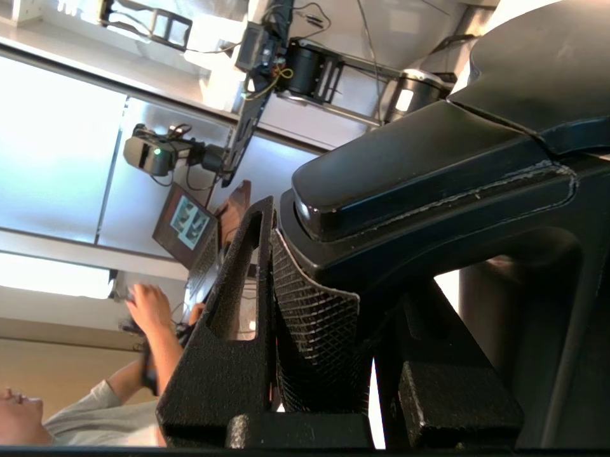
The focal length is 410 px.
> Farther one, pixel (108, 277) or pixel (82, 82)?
Pixel (108, 277)
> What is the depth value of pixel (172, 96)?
1.43 m
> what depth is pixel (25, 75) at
1.23 m
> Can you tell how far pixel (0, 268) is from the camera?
3.07 m
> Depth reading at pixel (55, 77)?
1.26 m
